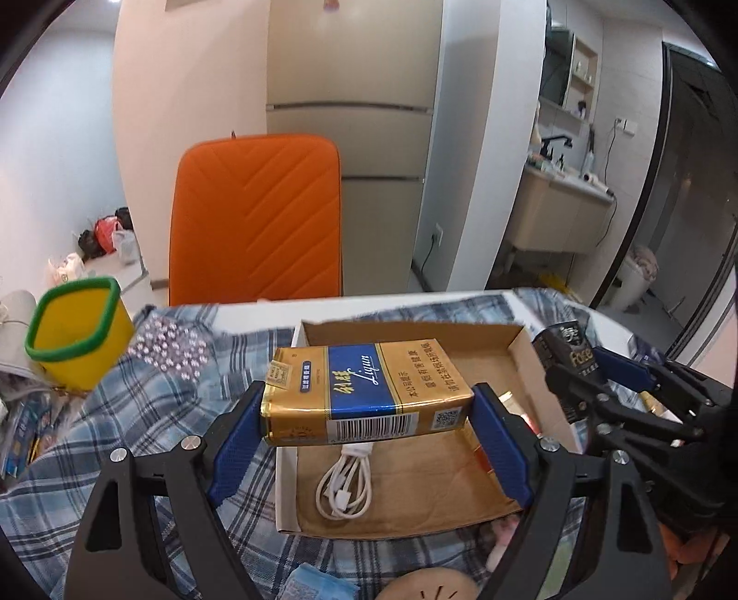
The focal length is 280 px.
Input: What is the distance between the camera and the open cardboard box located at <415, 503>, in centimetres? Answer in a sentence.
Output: That's 17.9 cm.
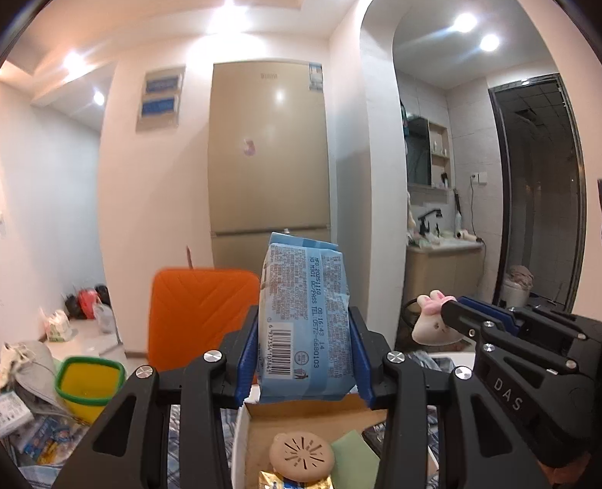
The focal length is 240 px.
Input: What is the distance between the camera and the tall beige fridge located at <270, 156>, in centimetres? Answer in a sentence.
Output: That's 92.6 cm.
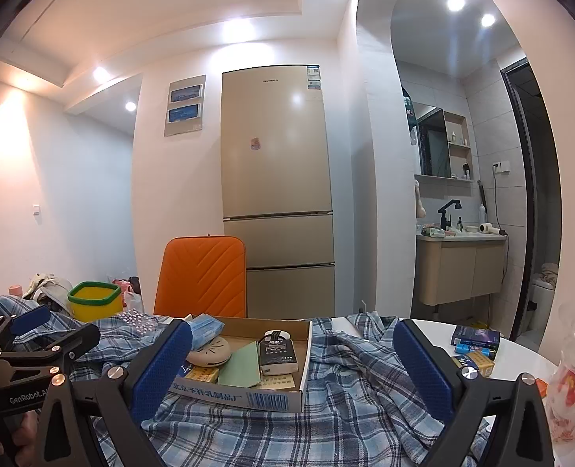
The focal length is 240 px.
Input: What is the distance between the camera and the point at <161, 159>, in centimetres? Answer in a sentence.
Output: That's 161.0 cm.
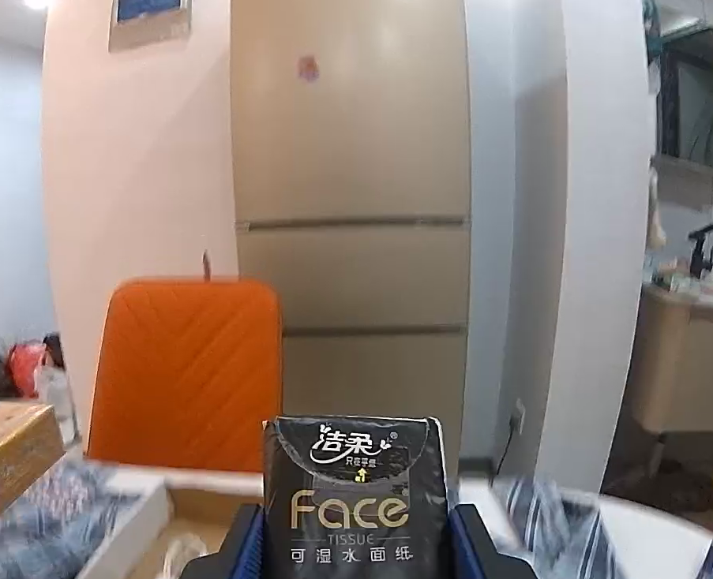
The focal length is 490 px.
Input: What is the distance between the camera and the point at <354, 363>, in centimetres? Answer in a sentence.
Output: That's 110.9 cm.
